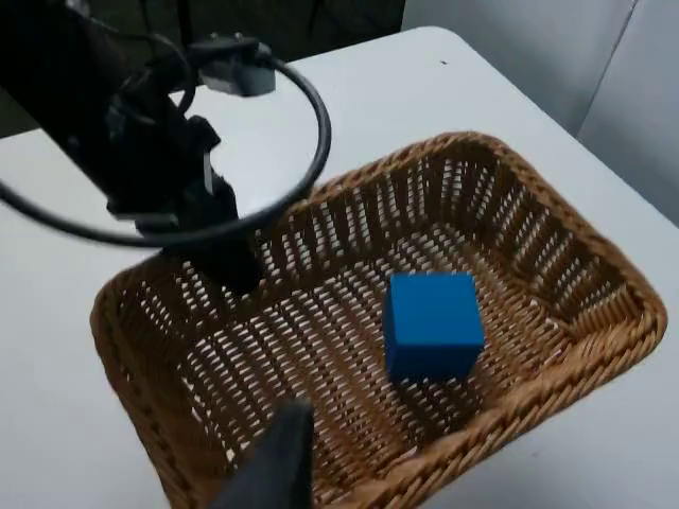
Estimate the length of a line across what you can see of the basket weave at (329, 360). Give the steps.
Physical size ≈ 32.1 cm
Edge pixels: (143, 442), (606, 241)
Apparent size = √((606 − 143)² + (442 − 241)²) = 505 px
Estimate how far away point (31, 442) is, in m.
0.486
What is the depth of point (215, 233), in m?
0.346
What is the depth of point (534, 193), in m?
0.481
